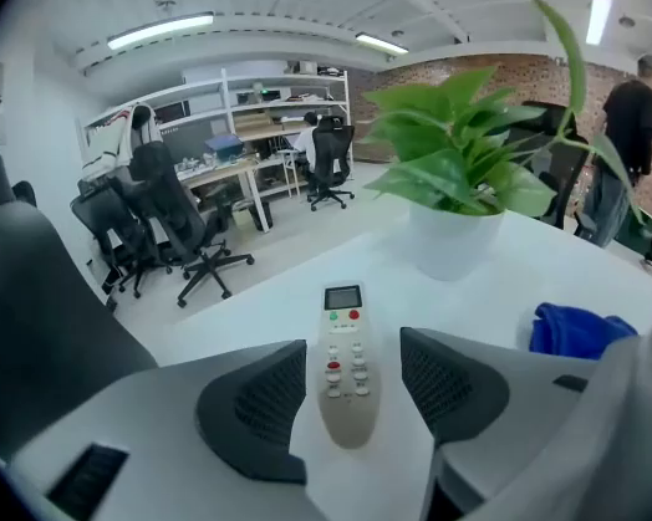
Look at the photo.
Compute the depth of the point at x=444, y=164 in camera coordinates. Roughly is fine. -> 10 cm
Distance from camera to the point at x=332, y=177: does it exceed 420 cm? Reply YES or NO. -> NO
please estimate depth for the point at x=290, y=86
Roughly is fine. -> 239 cm
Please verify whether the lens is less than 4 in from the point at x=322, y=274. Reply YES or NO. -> NO
